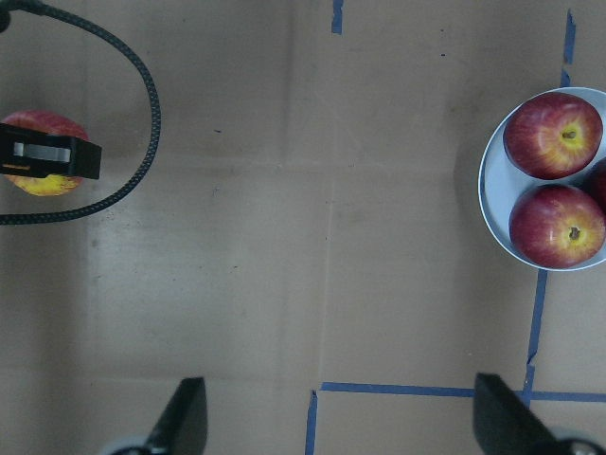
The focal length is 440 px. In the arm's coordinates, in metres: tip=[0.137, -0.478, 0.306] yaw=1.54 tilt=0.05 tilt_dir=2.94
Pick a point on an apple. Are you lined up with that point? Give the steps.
Apple: pixel (552, 136)
Spot straight below the gripper: (315, 265)
Error right in the image: about 0.207 m
Error up in the image: about 0.117 m
Image right, in the arm's axes = (cos(yaw), sin(yaw)) = (cos(1.54), sin(1.54)) = (0.031, 1.000)
Image up, in the arm's axes = (-sin(yaw), cos(yaw)) = (-1.000, 0.031)
Move = error right * image right + error up * image up = 0.207 * (0.031, 1.000) + 0.117 * (-1.000, 0.031) = (-0.111, 0.211) m
Target = tip + move = (0.137, -0.478) + (-0.111, 0.211) = (0.026, -0.267) m
Distance to move = sqrt((-0.111)^2 + 0.211^2) = 0.238 m
Lined up (within 0.02 m)? 0.238 >= 0.02, so no
